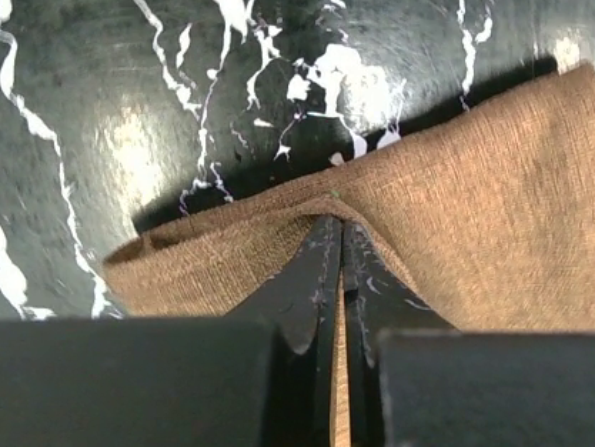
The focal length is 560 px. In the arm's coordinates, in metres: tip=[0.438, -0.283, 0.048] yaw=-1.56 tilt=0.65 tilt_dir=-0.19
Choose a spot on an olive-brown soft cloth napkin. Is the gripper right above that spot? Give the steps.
Olive-brown soft cloth napkin: pixel (491, 207)
Going straight down, the gripper lands at: (339, 218)
Offset right in the picture ≈ 0.047 m
Offset up in the picture ≈ 0.000 m
Picture right, in the arm's axes = (cos(yaw), sin(yaw)) = (cos(-1.56), sin(-1.56)) = (0.011, -1.000)
Picture up, in the arm's axes = (-sin(yaw), cos(yaw)) = (1.000, 0.011)
Move = offset right * picture right + offset up * picture up = 0.047 * (0.011, -1.000) + 0.000 * (1.000, 0.011) = (0.001, -0.047) m
Target = tip + move = (0.438, -0.283) + (0.001, -0.047) = (0.439, -0.330) m
Length of the move = sqrt(0.001^2 + (-0.047)^2) = 0.047 m
Lined up (within 0.02 m)? 0.047 >= 0.02, so no
